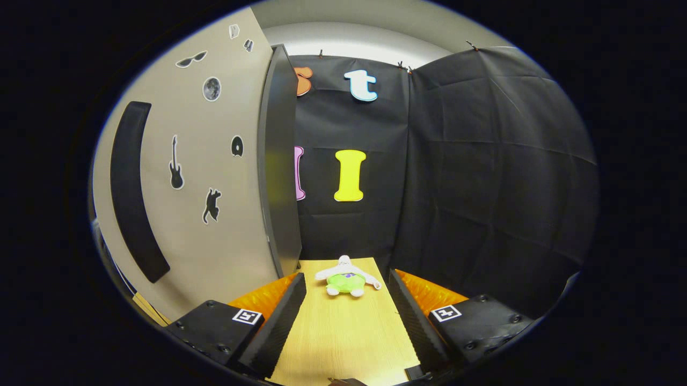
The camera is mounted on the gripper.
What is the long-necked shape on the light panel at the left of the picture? A guitar sticker
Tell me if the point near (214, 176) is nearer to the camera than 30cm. Yes.
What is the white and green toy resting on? A light wooden surface
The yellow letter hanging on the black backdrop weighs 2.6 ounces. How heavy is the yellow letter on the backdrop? The yellow letter weighs 2.6 ounces.
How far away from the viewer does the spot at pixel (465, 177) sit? 59.0cm.
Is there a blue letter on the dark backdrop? Yes, there is a light blue letter t on it.
